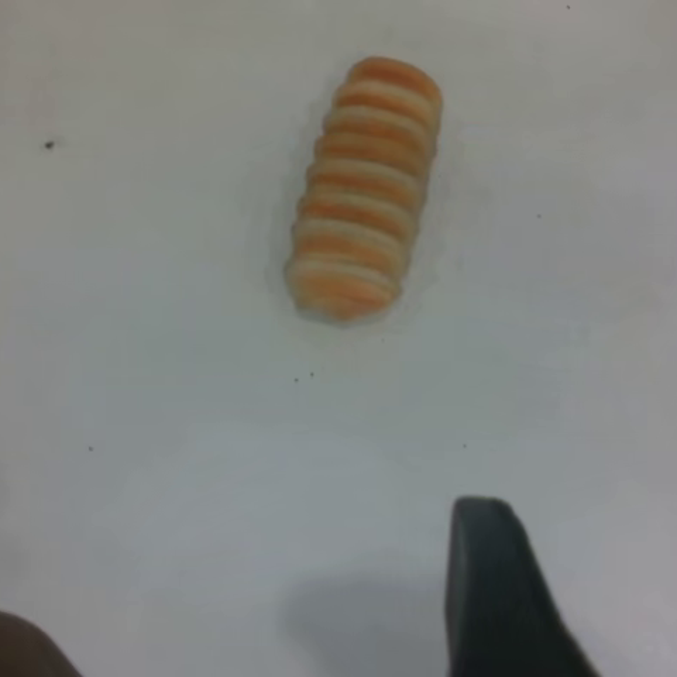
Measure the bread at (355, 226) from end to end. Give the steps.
True size ~ 14.2 cm
Edge pixels: (335, 319), (393, 60)
Size in pixels = sqrt((393 - 335)**2 + (319 - 60)**2) = 265 px
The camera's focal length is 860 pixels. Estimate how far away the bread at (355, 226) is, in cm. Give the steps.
Depth = focal length * true size / size in pixels = 860 * 14.2 / 265 = 46.1 cm
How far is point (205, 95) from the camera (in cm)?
48.9
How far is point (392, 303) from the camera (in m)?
0.46
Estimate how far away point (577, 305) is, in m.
0.46
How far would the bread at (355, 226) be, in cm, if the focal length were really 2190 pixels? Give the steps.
Depth = focal length * true size / size in pixels = 2190 * 14.2 / 265 = 117.4 cm
